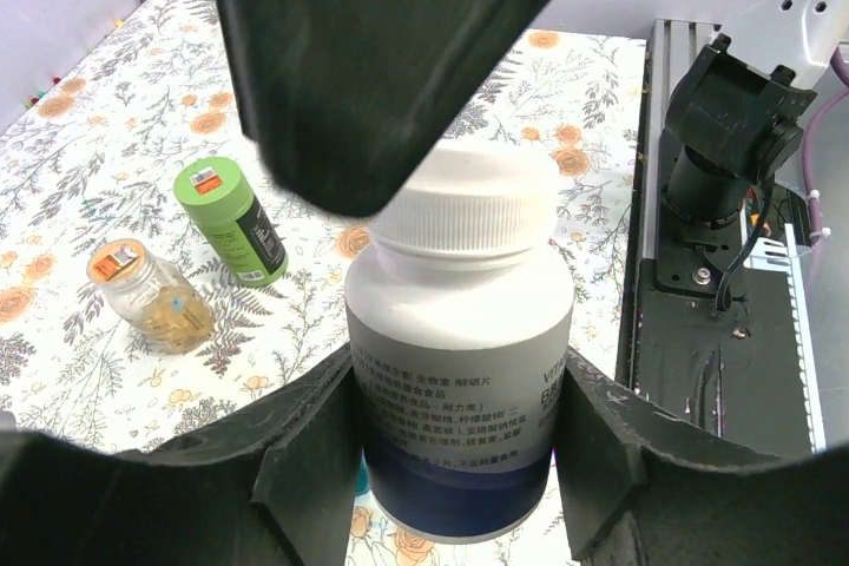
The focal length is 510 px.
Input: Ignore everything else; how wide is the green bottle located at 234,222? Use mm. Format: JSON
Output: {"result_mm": 50}
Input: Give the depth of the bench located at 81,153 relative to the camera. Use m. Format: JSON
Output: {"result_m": 0.553}
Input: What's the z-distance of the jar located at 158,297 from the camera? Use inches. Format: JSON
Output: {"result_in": 14.3}
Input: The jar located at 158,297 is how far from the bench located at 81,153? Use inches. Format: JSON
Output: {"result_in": 12.5}
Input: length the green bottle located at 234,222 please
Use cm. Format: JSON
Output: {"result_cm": 11.4}
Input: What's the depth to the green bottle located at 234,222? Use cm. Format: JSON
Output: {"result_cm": 37.7}
